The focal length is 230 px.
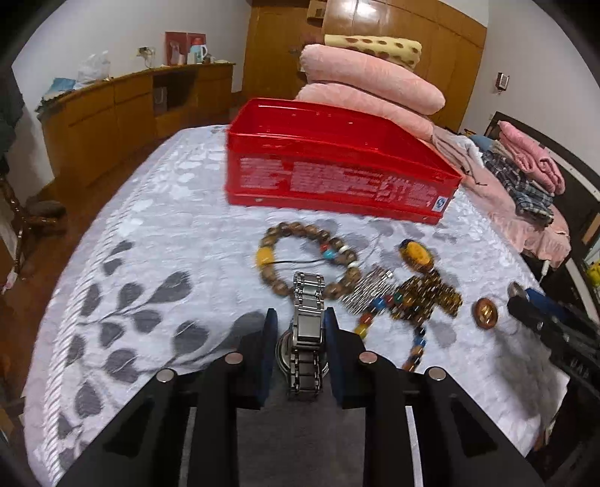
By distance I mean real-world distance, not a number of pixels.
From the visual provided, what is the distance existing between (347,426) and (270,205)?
182 millimetres

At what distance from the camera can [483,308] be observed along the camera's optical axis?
148 mm

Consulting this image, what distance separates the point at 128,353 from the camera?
9.5 cm

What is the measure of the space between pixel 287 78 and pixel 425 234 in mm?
3827

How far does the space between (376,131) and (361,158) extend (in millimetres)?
249

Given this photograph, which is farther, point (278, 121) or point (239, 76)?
point (239, 76)

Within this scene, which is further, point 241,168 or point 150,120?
point 150,120

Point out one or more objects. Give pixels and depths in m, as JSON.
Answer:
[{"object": "leaf-print cloth", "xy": [150, 232], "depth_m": 0.162}]

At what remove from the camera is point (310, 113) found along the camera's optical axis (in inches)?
13.21

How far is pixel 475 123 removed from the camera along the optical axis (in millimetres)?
2050

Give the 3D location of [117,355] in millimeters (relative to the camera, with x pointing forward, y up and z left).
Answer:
(92, -58, 105)

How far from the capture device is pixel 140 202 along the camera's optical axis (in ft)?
0.612

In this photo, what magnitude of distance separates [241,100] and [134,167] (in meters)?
2.466

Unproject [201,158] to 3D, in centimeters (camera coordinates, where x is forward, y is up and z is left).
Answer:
(26.4, 12.7, 13.0)

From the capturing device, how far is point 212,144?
11.95 inches

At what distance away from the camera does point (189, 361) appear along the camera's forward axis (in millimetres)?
103

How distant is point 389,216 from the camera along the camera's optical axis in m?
0.226

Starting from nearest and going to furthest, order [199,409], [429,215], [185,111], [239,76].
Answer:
[199,409], [429,215], [185,111], [239,76]
